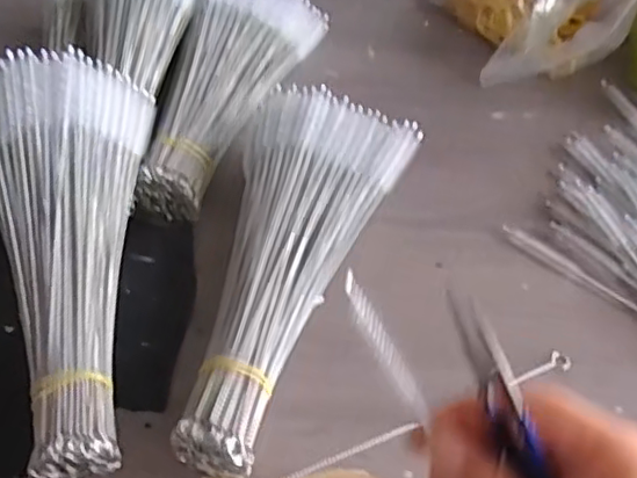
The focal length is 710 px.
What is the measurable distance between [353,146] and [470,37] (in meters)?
0.242

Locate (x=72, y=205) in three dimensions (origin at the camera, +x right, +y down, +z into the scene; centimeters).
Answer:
(-14.3, -1.9, 39.9)

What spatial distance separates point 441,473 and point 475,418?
0.98 inches

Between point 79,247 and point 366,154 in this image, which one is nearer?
point 79,247

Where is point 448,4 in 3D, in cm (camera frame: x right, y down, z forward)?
(11.8, -21.5, 66.4)

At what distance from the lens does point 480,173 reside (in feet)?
1.721

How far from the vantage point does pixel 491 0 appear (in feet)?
2.086

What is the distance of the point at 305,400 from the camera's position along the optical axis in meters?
0.399

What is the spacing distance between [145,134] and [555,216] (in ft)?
0.924

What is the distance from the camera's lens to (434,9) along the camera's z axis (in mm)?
668

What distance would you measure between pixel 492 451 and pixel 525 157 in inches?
12.88

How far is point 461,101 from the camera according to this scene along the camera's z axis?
0.585 metres

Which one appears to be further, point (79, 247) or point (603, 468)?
point (79, 247)

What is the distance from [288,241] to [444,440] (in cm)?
17.8

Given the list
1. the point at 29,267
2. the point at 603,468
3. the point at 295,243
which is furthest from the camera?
the point at 295,243

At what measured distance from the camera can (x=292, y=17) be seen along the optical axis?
60.0 centimetres

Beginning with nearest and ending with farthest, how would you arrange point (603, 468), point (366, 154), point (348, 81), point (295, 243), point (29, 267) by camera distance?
point (603, 468)
point (29, 267)
point (295, 243)
point (366, 154)
point (348, 81)

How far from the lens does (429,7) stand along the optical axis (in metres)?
0.670

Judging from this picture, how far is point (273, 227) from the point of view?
0.420m

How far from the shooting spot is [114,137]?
437 mm

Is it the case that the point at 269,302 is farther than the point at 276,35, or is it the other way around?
the point at 276,35

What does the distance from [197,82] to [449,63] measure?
222 millimetres

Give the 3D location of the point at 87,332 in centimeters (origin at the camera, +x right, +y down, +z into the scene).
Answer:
(-12.4, 5.0, 36.7)
